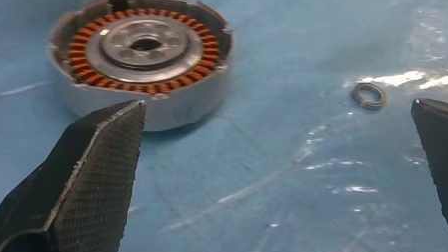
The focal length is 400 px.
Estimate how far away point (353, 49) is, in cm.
27.3
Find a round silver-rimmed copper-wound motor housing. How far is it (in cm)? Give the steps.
Pixel: (160, 52)
Edges: (51, 51), (228, 71)
Size in pixels = sqrt((228 - 51)**2 + (71 - 51)**2) = 178 px
True size ~ 8.8 cm
Distance = focal length * true size / size in pixels = 400 * 8.8 / 178 = 19.8 cm
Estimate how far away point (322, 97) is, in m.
0.232
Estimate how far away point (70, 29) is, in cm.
21.3
